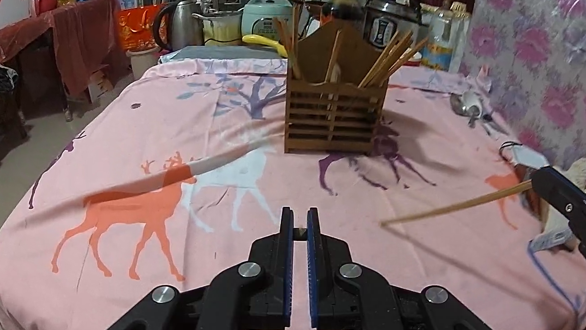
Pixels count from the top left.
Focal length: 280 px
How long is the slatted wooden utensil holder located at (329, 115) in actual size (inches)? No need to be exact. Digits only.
8
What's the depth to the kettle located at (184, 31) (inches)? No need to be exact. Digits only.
38
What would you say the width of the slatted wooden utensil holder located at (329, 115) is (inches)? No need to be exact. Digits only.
6
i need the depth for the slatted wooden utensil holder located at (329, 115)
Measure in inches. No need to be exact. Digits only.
16
